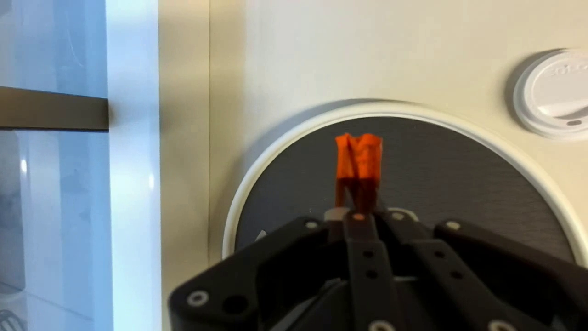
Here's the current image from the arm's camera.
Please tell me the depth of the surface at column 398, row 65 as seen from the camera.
41.8 cm
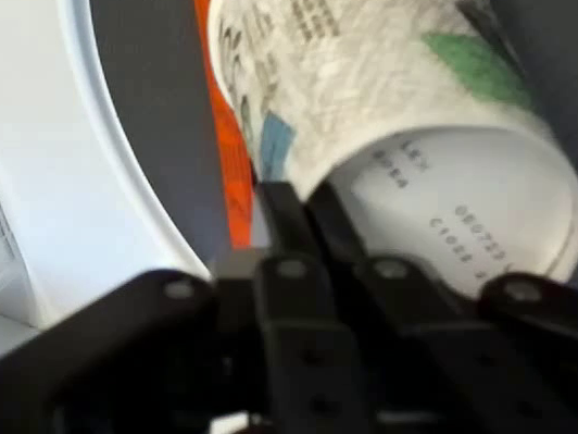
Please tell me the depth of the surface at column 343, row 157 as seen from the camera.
15.3 cm
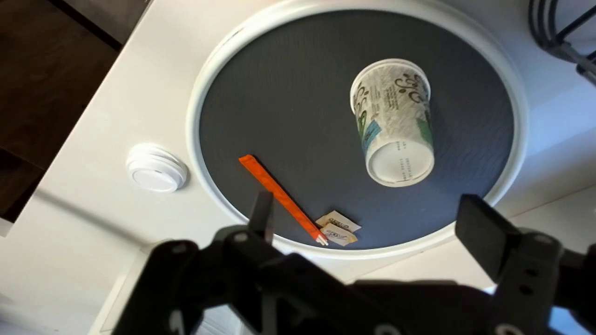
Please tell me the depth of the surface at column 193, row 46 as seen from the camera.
40.6 cm
